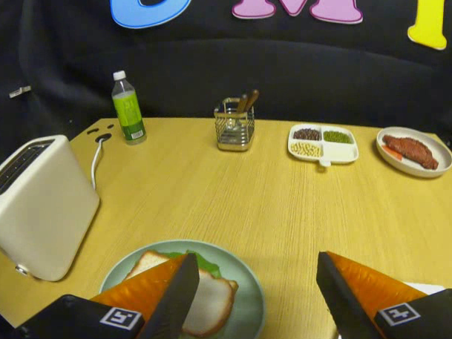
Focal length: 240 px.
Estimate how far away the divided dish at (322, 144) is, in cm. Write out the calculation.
Actual size ~ 15.7 cm
Edge pixels: (287, 144), (357, 146)
Size in the image = sqrt((357 - 287)**2 + (146 - 144)**2) = 70 px
Distance from the camera = focal length * actual size / size in the image = 240 * 15.7 / 70 = 53.8 cm
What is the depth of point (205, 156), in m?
0.52
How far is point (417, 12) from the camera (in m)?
0.45
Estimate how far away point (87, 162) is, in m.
0.51
